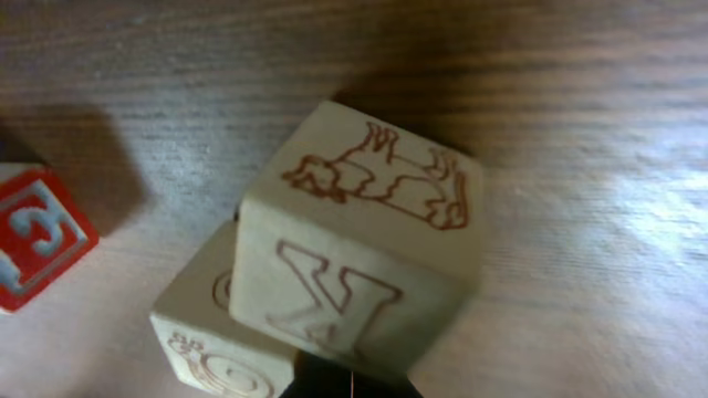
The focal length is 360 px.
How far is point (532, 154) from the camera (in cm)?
6.0
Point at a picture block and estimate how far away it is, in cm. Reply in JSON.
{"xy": [360, 238], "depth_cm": 4.5}
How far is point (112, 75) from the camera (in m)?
0.076
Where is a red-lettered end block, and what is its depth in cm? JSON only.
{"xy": [48, 232], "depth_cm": 10.0}
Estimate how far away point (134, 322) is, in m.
0.147
